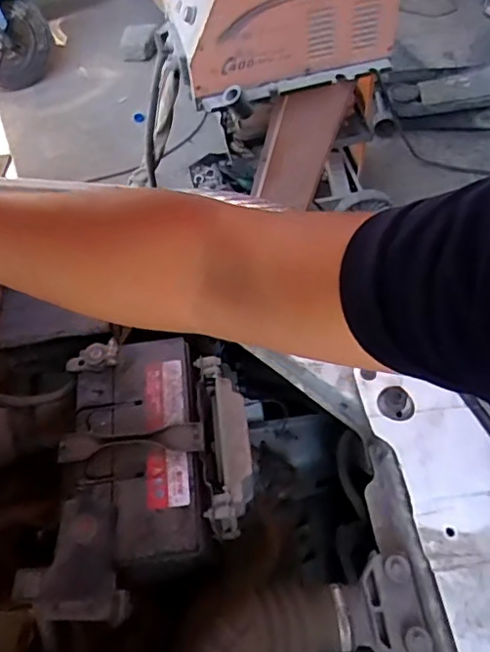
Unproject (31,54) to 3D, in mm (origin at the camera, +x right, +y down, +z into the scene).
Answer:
(-946, -1208, 2374)

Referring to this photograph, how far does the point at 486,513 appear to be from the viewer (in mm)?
545

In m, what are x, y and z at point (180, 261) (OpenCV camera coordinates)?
(-0.040, -0.041, 0.340)

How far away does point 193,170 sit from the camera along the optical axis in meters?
1.84

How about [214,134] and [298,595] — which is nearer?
[298,595]

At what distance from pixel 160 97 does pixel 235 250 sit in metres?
1.17

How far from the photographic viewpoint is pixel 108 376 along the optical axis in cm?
61.6

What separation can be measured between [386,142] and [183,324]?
1742mm

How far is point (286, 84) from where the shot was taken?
1.22 m

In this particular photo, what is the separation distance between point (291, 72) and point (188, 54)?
0.23 m

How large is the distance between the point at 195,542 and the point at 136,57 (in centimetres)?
259.2

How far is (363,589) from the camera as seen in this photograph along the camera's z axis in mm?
551

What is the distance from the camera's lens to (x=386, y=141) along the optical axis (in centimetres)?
191.6

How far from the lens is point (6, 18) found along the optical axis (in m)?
2.23

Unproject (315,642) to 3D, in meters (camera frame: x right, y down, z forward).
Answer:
(0.066, 0.295, 0.539)

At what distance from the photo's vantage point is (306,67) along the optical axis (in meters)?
1.23

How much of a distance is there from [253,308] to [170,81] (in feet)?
3.75

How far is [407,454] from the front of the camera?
562 millimetres

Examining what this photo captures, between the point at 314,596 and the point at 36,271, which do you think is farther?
the point at 314,596

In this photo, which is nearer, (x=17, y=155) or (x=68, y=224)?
(x=68, y=224)

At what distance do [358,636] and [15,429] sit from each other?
520mm

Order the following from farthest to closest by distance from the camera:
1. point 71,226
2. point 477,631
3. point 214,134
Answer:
1. point 214,134
2. point 477,631
3. point 71,226

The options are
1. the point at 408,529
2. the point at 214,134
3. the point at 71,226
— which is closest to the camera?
the point at 71,226
